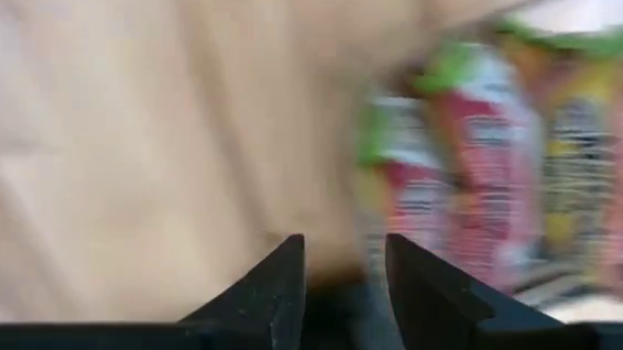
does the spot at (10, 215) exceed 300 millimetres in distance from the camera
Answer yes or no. no
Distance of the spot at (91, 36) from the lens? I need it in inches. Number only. 7.4
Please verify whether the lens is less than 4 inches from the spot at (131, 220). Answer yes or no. no
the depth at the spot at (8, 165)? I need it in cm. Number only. 20.5
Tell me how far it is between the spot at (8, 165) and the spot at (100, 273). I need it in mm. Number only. 89
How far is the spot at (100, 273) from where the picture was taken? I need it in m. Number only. 0.245
